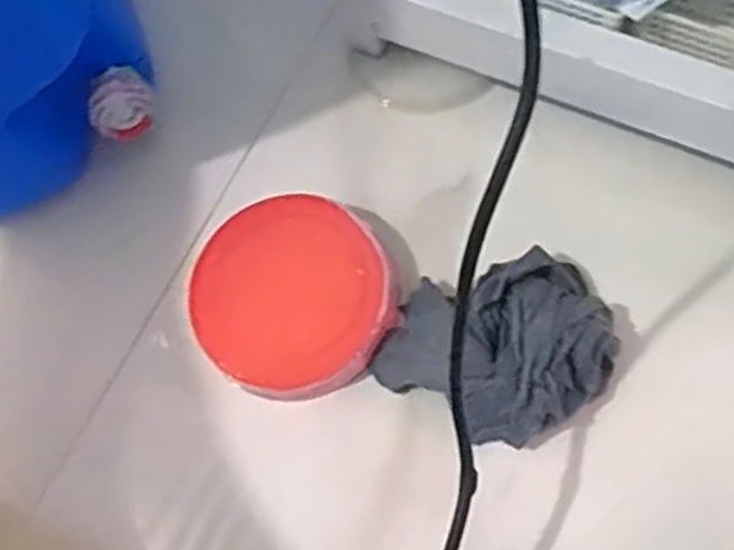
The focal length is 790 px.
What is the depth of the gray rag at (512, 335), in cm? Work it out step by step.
Edges: (415, 286), (596, 399)
Actual size ≈ 12.2 cm
Size in the image = √((596 − 415)² + (399 − 286)²) = 213 px
Depth = focal length × actual size / size in the image = 790 × 12.2 / 213 = 45.2 cm
